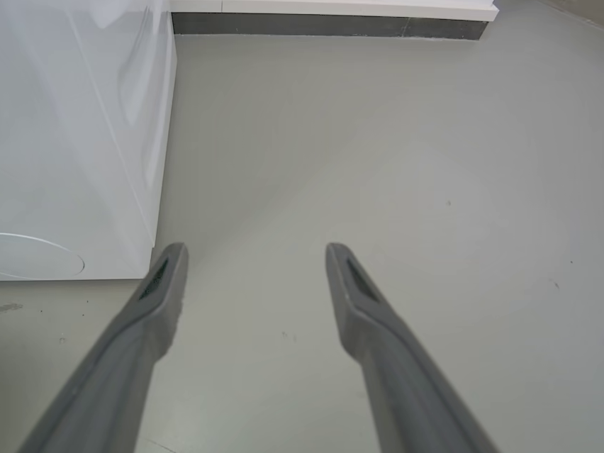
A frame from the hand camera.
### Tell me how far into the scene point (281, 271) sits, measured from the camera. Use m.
~0.467 m.

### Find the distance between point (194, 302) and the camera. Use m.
~0.424 m.

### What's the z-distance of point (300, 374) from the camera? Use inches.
~15.7 in.

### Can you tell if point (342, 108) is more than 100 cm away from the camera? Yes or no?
No.

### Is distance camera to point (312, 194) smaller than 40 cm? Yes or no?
No.

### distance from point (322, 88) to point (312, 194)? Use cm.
~26.8 cm.

